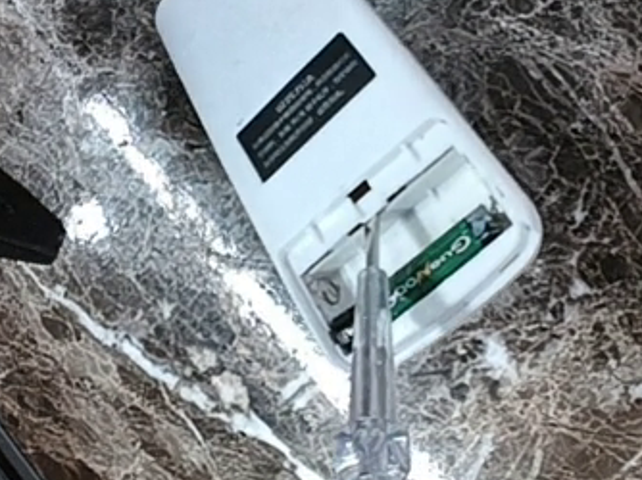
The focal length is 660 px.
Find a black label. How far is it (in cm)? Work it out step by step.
Position in the image: (337, 75)
Edge pixels: (252, 159), (358, 53)
Size in pixels = sqrt((358 - 252)^2 + (159 - 53)^2) = 150 px
True size: about 3.5 cm
Distance = focal length * true size / size in pixels = 660 * 3.5 / 150 = 15.4 cm
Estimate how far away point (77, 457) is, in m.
0.216
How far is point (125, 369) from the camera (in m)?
0.210
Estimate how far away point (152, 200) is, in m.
0.207
